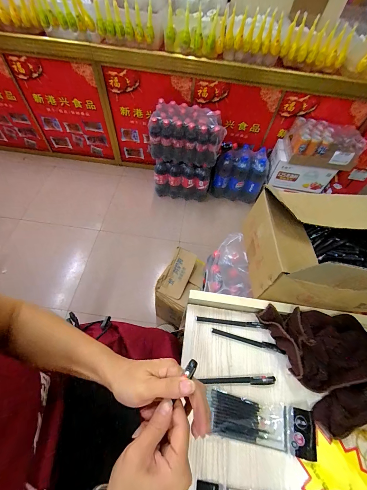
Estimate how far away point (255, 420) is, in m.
0.353
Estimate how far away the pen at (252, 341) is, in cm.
42.7
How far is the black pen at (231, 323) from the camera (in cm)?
44.1
